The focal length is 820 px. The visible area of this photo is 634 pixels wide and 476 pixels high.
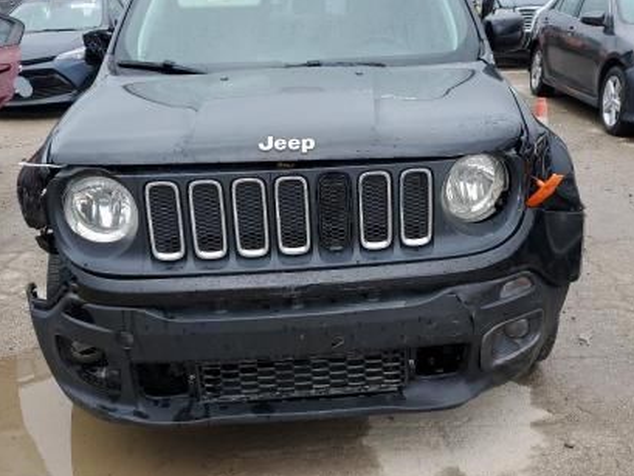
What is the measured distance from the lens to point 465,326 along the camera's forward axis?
2553 mm

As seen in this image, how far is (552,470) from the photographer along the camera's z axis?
2909 mm

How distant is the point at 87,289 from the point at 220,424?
606 mm

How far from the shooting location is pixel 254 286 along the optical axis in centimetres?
248

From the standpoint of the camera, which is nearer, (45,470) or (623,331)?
(45,470)

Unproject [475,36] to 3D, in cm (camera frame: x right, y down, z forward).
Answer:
(72, -92, 367)

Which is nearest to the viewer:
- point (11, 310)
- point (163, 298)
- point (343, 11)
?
point (163, 298)

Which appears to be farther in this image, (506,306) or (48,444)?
(48,444)

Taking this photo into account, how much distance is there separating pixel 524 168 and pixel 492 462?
43.4 inches

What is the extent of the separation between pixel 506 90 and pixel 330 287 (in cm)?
114

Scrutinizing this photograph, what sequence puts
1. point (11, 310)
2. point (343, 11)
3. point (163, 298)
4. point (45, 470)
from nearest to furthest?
point (163, 298), point (45, 470), point (343, 11), point (11, 310)

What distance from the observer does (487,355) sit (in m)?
2.66

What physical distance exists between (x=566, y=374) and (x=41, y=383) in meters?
2.33

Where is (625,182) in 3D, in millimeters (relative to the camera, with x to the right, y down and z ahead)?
(2542, -460, 6657)

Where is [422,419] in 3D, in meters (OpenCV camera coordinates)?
(0.42, 0.72, 3.27)

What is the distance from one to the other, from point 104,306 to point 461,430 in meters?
1.48

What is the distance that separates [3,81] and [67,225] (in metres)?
3.16

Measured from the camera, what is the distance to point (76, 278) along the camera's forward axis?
258cm

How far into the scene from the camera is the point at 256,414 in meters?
2.68

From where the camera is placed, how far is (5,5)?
13331 mm

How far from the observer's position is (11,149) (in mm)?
8719

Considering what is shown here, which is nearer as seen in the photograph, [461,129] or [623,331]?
[461,129]

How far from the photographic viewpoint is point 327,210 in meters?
2.53
